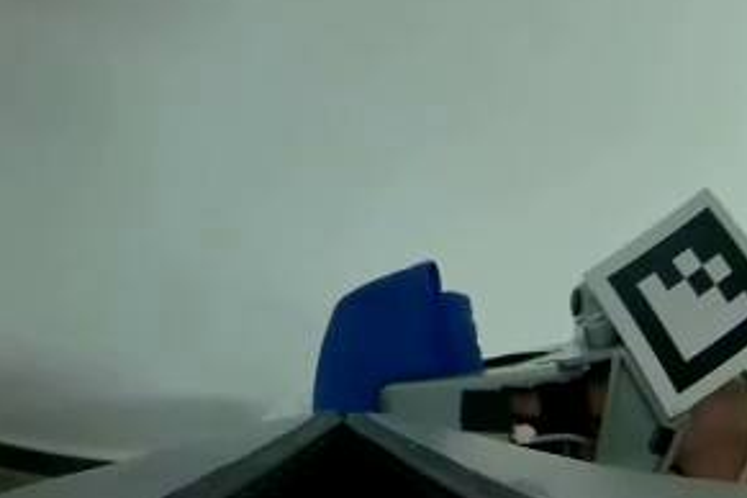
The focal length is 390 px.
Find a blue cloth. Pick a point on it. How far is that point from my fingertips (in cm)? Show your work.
Where the fingertips would meet: at (355, 403), depth: about 11.0 cm
Blue cloth: at (394, 342), depth: about 22.1 cm
Ahead = object depth - fingertip depth = 22.1 - 11.0 = 11.1 cm
Right of the fingertips: about 3.0 cm
Down from the fingertips: about 1.6 cm
Straight-line distance = sqrt(ahead^2 + right^2 + down^2) = sqrt(11.1^2 + 3.0^2 + 1.6^2) = 11.6 cm
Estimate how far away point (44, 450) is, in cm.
54.7
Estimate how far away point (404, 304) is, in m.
0.23
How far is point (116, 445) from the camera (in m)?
0.57
